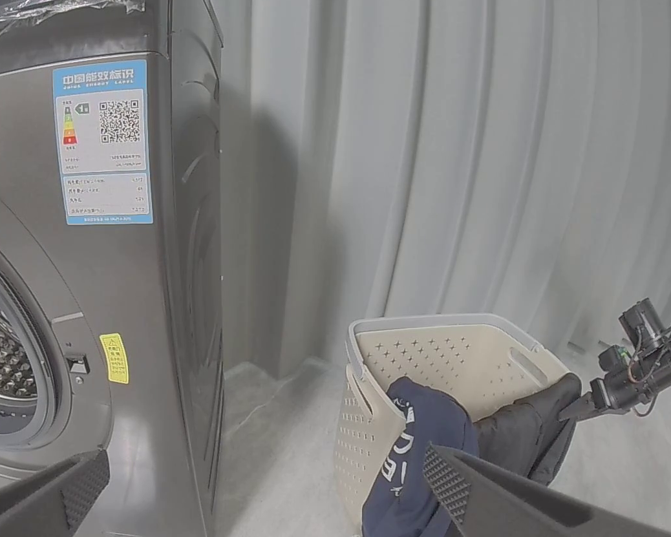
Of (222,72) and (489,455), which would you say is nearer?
(489,455)

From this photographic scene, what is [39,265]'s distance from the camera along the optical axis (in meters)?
0.202

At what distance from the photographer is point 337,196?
0.868 metres

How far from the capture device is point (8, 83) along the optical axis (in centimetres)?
14.2

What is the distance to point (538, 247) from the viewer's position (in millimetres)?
1012

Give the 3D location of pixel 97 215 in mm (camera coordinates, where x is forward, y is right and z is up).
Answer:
(196, -165, 40)

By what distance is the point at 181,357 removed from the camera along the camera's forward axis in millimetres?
269

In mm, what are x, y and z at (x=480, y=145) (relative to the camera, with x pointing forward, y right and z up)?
(834, 383, 315)

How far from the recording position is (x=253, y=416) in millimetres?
808

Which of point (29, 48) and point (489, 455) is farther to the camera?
point (489, 455)

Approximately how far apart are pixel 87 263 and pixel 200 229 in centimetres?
15.6

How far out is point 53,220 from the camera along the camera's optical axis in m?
0.189

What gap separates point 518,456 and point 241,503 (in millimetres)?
525

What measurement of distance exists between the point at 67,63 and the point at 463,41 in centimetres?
85.1

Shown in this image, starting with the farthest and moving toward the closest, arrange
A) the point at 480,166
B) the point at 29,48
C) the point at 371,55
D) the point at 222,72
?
the point at 480,166, the point at 371,55, the point at 222,72, the point at 29,48

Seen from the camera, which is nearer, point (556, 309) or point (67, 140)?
point (67, 140)

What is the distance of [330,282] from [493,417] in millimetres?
574

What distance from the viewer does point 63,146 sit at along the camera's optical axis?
0.563 feet

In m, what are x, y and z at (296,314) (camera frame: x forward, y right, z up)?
(0.878, -0.102, -0.122)

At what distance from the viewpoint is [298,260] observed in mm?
810

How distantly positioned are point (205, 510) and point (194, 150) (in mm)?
482

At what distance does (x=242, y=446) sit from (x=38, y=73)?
798 mm

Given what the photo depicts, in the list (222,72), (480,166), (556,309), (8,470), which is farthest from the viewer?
(556,309)
